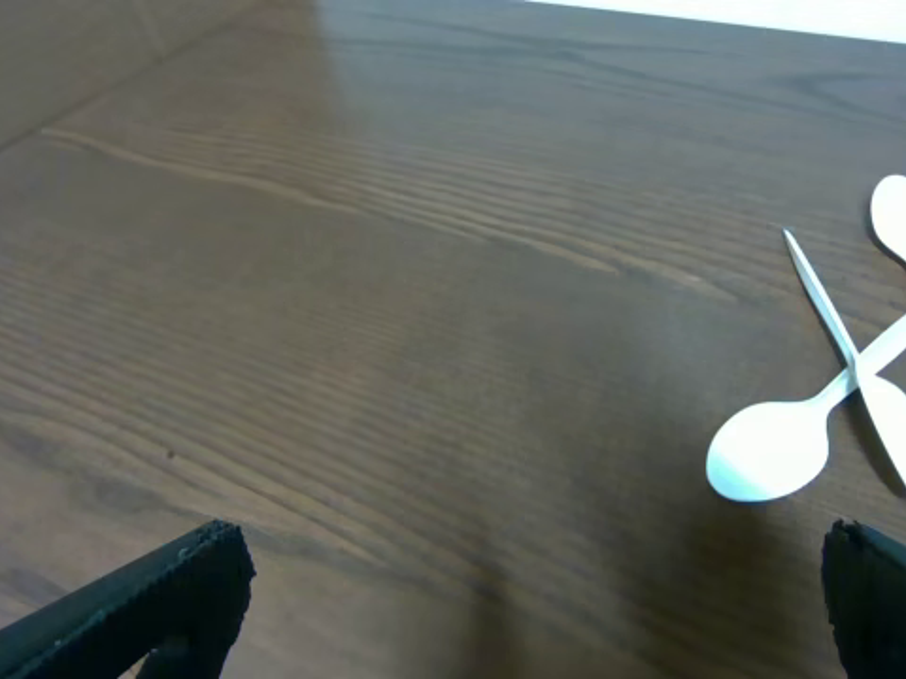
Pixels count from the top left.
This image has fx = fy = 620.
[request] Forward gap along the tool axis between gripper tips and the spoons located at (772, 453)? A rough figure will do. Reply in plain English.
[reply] The gripper's remaining advance to be level with the spoons located at (772, 453) is 12 centimeters.
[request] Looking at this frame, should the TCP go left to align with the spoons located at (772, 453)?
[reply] no
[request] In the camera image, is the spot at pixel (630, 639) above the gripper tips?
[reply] No.
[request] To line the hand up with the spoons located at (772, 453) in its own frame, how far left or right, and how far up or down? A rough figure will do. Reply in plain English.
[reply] To line the gripper up with the spoons located at (772, 453) in its own frame, it should move 9 centimeters right and 7 centimeters down.
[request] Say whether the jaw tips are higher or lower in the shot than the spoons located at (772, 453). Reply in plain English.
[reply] The jaw tips are lower in the shot.
